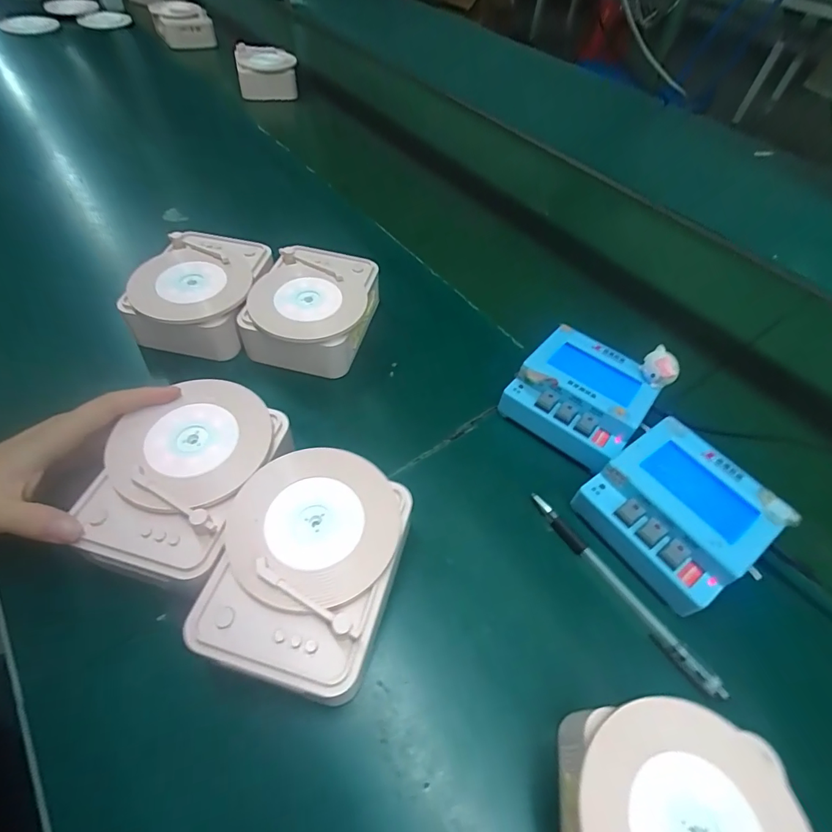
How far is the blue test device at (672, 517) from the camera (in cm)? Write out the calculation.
Edge pixels: (624, 449), (746, 573)
True size across the line of sight ≈ 12.5 cm
Size in pixels = sqrt((746 - 624)^2 + (573 - 449)^2) = 174 px
Focal length ≈ 450 px
Distance from the camera = focal length * true size / size in pixels = 450 * 12.5 / 174 = 32.3 cm
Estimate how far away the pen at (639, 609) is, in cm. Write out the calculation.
Edge pixels: (532, 501), (726, 699)
True size across the line of sight ≈ 19.1 cm
Size in pixels = sqrt((726 - 532)^2 + (699 - 501)^2) = 277 px
Distance from the camera = focal length * true size / size in pixels = 450 * 19.1 / 277 = 31.0 cm
